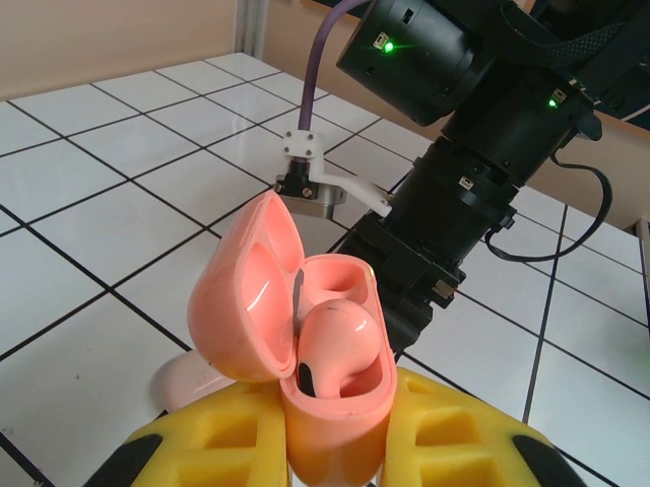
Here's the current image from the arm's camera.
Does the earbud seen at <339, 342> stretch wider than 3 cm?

No.

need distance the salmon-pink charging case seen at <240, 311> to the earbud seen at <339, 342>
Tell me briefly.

roughly 1.9 cm

